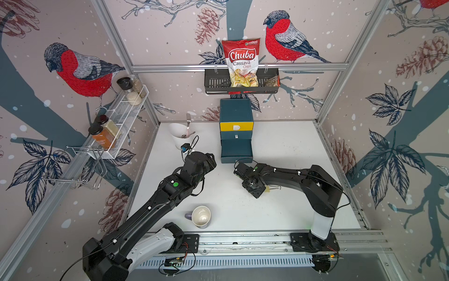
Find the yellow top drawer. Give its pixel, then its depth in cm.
(237, 126), 94.4 cm
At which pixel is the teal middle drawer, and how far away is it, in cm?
(238, 134), 100.2 cm
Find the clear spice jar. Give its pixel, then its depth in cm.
(137, 85), 86.3 cm
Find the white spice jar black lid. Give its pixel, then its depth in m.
(126, 83), 0.786 m
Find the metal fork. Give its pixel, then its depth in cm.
(188, 116), 104.3 cm
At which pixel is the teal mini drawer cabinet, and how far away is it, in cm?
(236, 122), 92.1 cm
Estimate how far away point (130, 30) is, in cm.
81.7
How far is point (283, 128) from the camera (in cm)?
120.4
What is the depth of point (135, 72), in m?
0.955
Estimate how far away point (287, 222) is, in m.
0.807
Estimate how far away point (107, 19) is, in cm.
75.4
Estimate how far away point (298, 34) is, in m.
0.853
